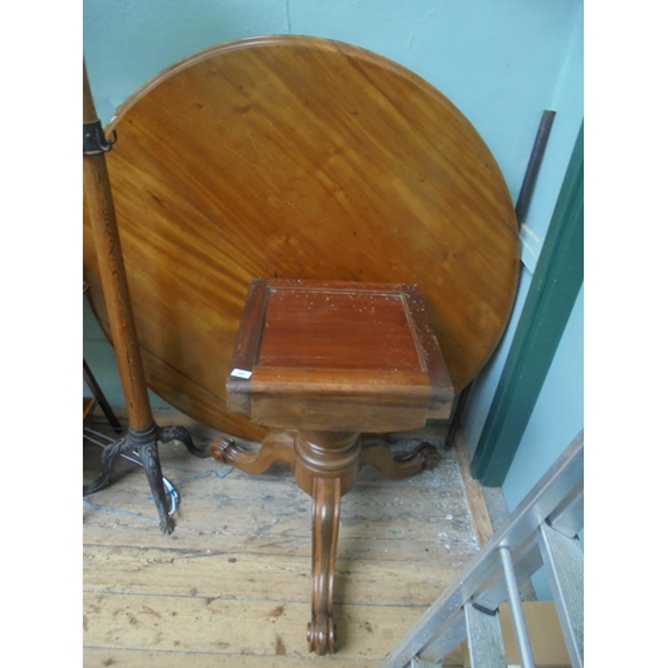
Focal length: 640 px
**Question:** the scrolled foot at (255, 457) how wide
**Answer:** About 0.09 metres.

**Question:** How long is the turned wooden pedestal at (334, 397) physically?
**Answer:** About 0.82 metres.

**Question:** teleop here, will the black metal stand at (147, 461) fit between the pads at 0.1 metres open?
**Answer:** No.

